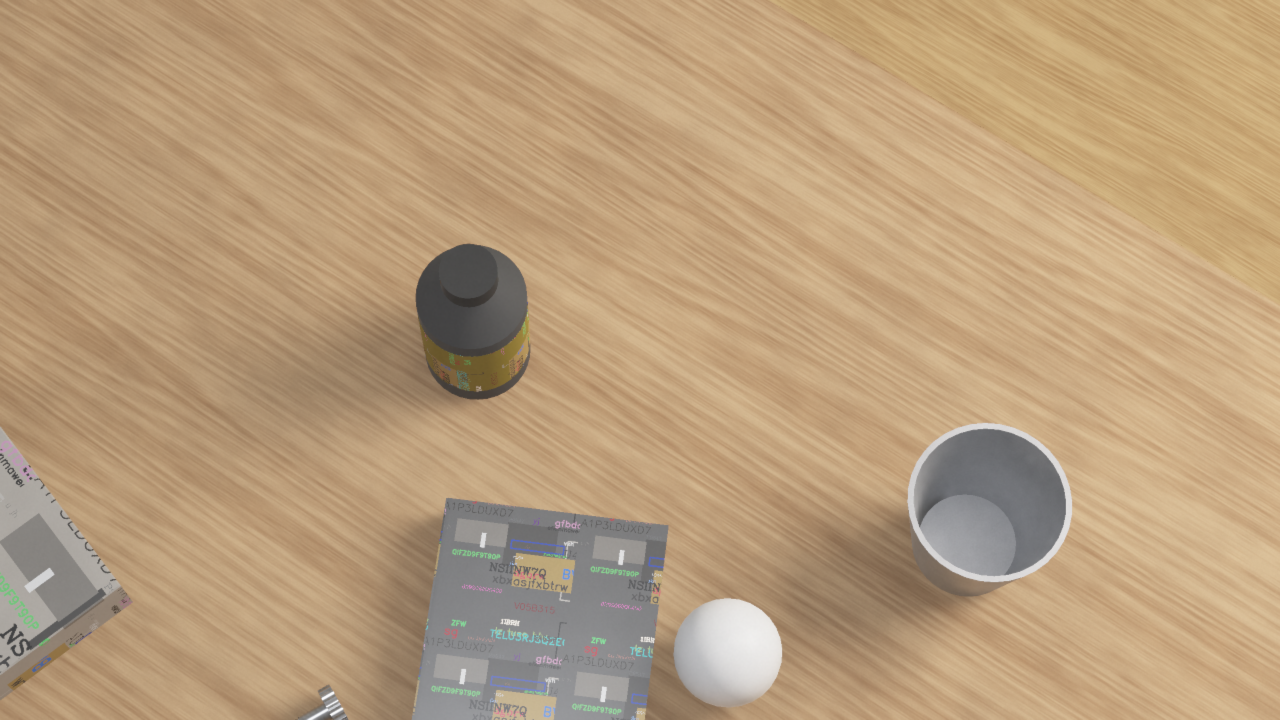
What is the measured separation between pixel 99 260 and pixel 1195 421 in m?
0.619

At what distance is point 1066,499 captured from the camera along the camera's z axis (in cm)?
126.7

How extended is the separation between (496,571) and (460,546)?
2.4 cm

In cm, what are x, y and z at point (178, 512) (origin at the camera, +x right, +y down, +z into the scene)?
(-25.0, 8.3, 134.2)

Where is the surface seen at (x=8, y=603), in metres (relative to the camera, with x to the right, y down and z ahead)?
(-0.328, 0.127, 1.285)

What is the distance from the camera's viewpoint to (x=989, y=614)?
1333 millimetres

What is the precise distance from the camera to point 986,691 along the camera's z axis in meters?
1.319

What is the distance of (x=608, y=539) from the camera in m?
1.313

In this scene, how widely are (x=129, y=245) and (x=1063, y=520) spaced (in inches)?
21.26

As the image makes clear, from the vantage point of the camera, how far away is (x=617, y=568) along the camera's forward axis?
1.308 meters

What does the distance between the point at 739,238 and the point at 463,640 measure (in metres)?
0.283

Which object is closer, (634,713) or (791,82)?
(634,713)

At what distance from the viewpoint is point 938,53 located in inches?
95.81

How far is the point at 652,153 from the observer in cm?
141.7

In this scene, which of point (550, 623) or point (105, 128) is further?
point (105, 128)

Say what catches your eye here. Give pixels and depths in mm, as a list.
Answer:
- ball (727,652): 1266 mm
- bottle (474,321): 1276 mm

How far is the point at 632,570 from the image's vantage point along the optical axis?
130.7cm
